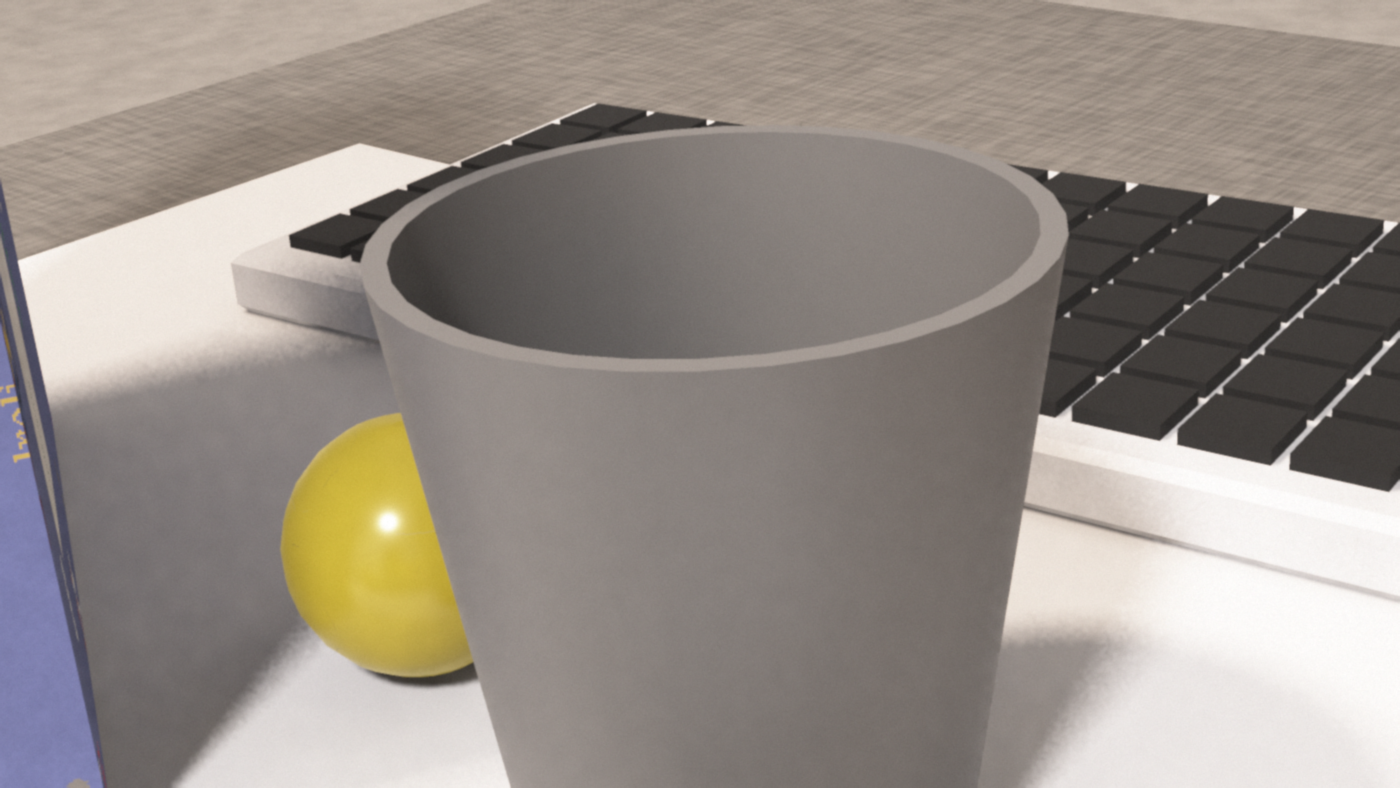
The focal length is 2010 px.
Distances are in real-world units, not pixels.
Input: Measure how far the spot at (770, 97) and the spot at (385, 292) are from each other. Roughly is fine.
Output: About 15 inches.
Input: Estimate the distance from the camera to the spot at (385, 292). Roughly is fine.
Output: Close to 8 inches.
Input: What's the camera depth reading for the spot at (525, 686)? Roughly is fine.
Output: It's 9 inches away.
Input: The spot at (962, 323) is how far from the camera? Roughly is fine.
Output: The depth is 8 inches.
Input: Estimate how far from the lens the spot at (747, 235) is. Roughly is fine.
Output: Maybe 10 inches.
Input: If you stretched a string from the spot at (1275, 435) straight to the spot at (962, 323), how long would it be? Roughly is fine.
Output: About 6 inches, straight-line.
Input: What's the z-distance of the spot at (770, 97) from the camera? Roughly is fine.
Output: Around 23 inches.
